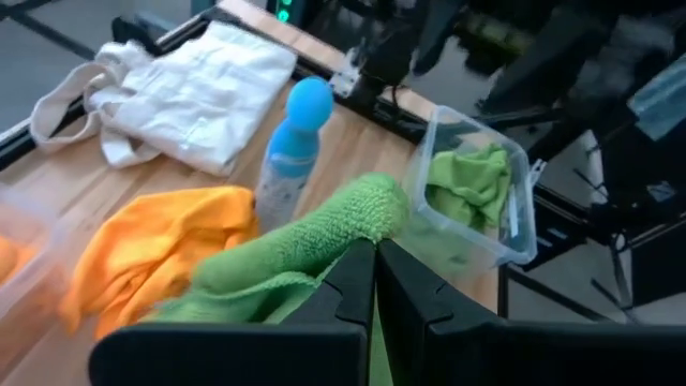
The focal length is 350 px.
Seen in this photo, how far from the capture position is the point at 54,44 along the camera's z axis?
5.518 ft

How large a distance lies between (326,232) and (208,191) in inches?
15.59

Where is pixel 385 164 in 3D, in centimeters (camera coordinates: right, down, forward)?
(7.9, -6.2, 69.0)

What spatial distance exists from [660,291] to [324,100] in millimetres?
2591

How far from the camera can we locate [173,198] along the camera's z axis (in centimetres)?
45.6

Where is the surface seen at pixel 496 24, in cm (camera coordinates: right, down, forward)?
(10.3, -11.6, 23.4)

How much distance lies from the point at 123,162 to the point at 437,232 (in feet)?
1.497

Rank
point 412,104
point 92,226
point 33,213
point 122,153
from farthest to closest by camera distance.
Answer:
1. point 412,104
2. point 122,153
3. point 92,226
4. point 33,213

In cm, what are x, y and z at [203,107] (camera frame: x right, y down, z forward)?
(-22.7, -14.1, 55.2)

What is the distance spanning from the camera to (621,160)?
268.4 cm

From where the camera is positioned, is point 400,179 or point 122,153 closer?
point 122,153

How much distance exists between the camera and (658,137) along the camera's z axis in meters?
2.467

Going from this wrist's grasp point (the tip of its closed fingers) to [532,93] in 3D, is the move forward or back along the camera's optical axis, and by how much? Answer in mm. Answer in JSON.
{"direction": "forward", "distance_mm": 111}

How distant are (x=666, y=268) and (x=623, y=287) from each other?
0.814 feet

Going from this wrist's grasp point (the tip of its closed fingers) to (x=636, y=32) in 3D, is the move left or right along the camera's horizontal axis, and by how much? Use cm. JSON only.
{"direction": "right", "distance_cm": 15.7}

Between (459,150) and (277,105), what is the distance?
1.162ft

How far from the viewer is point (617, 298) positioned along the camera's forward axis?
2.101m

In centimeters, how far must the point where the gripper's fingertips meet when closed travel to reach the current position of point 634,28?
21.3

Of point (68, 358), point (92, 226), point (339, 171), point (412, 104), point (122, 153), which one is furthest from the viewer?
point (412, 104)

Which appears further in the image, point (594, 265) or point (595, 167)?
point (595, 167)

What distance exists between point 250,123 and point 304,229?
495mm

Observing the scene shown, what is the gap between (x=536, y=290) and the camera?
1899mm

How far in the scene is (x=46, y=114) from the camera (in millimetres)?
458

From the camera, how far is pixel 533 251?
0.472 meters

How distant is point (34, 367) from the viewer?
1.120 ft

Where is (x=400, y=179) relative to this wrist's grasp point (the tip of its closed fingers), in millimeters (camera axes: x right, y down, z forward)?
(98, -51, 574)
